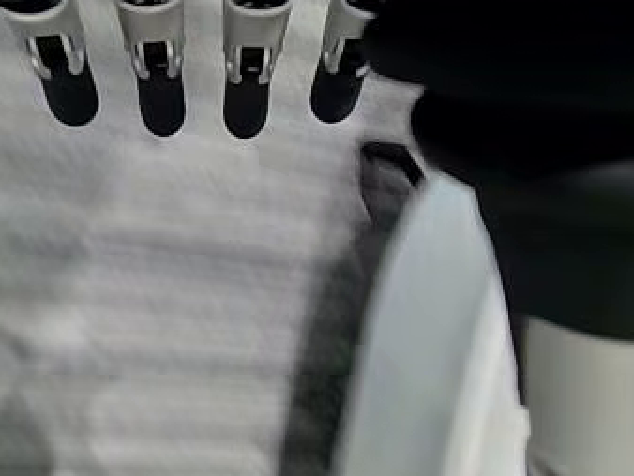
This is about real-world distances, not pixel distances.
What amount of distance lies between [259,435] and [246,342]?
0.106 m

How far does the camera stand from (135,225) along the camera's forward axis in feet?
1.901

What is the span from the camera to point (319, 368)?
2.200 ft

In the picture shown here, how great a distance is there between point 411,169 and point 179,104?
1.821 feet

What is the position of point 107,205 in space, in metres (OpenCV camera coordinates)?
(-0.210, -0.033, 0.567)

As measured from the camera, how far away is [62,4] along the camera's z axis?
12.8cm

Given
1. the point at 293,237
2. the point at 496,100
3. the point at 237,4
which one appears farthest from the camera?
the point at 293,237

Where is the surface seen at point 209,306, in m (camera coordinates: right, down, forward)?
(-0.115, 0.073, 0.613)

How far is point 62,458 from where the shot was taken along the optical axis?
546mm

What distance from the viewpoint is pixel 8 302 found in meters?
0.527

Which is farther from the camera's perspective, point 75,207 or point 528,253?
point 75,207

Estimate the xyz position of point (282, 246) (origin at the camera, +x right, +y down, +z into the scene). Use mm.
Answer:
(-39, 10, 649)

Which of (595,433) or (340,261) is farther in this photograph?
(340,261)

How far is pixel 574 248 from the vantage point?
0.218 ft

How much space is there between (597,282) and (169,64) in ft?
0.458

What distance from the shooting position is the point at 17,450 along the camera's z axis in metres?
0.529

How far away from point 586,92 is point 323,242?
617 mm

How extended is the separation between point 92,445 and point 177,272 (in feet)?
0.633

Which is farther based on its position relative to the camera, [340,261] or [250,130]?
[340,261]

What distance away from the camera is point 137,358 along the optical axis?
579mm

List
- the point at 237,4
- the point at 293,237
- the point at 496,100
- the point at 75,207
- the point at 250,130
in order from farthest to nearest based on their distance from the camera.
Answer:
the point at 293,237, the point at 75,207, the point at 250,130, the point at 237,4, the point at 496,100

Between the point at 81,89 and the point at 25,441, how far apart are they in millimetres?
486

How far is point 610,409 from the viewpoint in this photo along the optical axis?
7.4 cm
